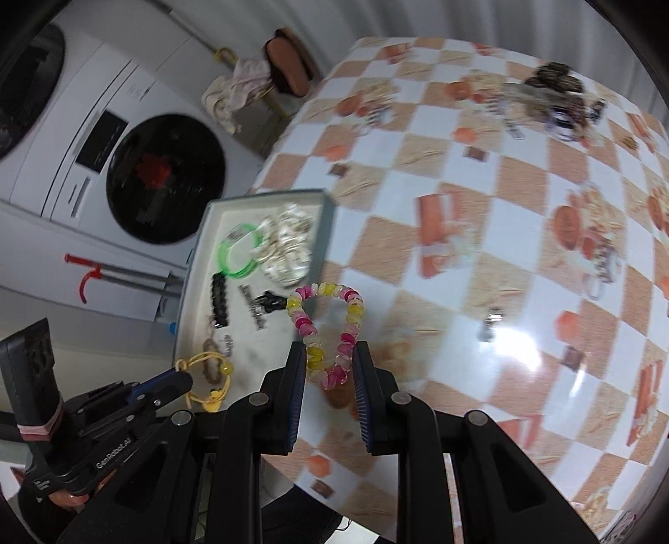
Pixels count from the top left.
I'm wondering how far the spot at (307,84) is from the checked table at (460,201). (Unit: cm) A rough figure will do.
~74 centimeters
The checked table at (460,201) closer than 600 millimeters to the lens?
Yep.
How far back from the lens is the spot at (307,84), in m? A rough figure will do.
Looks like 0.66 meters.
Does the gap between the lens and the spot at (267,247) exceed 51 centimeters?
Nope.
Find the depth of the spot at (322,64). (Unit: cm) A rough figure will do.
Around 66 centimeters.
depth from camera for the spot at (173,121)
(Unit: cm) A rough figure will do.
Maybe 64 centimeters.
